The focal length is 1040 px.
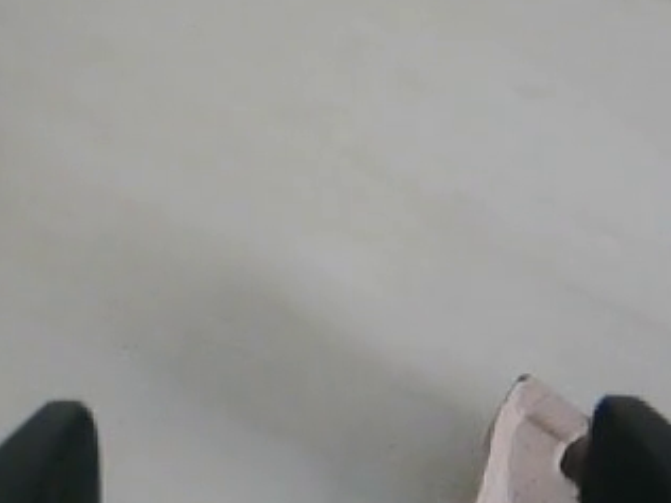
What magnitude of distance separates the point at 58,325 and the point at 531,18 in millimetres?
230

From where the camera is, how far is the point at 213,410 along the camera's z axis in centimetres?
39.5

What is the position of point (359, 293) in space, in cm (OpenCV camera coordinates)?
(1.0, 1.6, 40.8)

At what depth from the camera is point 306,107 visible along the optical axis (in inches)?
16.72

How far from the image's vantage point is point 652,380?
1.331 feet

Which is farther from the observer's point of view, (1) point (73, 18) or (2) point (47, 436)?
(1) point (73, 18)

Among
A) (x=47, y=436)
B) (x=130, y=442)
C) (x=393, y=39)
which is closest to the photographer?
(x=47, y=436)

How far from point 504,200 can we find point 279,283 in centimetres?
9.6

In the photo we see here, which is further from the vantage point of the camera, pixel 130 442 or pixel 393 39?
pixel 393 39

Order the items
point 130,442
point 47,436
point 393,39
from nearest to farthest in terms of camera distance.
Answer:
point 47,436 → point 130,442 → point 393,39

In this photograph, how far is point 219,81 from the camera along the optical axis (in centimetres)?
42.5

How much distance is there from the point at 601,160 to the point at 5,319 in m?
0.243

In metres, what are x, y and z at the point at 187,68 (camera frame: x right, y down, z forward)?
(-0.060, -0.075, 0.426)

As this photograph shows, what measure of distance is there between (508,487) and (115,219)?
0.179 meters

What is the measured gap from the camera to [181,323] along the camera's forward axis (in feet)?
1.319

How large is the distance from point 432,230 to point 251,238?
2.82 inches

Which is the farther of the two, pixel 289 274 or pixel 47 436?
pixel 289 274

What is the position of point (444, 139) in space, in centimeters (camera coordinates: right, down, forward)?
(4.5, -4.6, 42.4)

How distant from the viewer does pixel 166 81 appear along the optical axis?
42.4 centimetres

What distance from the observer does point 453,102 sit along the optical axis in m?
0.428

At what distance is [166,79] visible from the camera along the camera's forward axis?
1.393 ft

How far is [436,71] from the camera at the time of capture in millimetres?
431

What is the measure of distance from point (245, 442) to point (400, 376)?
0.207ft
